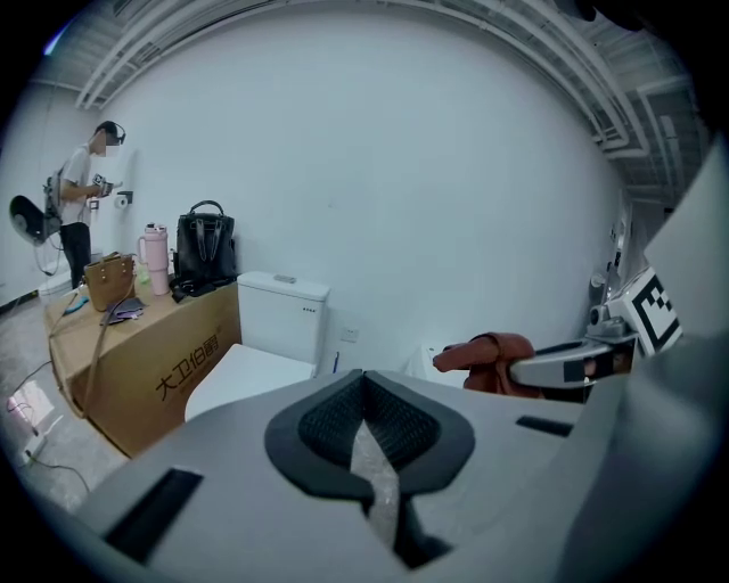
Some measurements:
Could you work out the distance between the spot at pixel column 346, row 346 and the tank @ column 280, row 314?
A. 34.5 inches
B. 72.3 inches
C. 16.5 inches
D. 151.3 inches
C
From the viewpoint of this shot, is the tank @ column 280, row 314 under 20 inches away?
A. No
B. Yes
A
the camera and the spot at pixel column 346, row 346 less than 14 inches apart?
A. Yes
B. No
B
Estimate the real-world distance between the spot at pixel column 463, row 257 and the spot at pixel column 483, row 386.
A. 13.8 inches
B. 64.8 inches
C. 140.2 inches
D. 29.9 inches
D
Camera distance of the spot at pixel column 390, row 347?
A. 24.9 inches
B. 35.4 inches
B
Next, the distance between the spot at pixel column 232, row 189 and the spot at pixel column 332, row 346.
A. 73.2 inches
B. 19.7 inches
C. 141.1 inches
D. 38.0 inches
D
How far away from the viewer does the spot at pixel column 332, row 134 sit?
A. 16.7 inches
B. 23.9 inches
B
